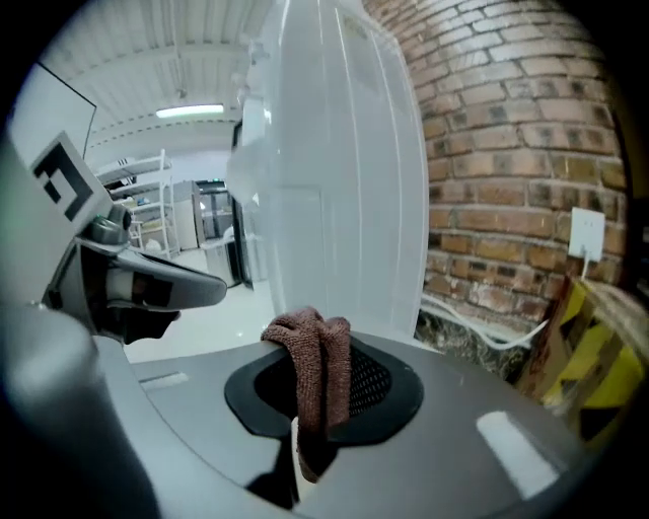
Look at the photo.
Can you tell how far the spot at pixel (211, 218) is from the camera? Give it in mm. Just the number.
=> 3713
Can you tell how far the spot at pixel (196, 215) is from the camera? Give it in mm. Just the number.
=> 3324
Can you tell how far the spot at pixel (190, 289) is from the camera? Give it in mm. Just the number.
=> 96
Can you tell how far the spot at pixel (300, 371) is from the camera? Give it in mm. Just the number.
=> 63
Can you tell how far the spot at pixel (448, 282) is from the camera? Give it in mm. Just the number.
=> 358
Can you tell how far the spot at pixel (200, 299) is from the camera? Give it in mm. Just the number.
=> 107
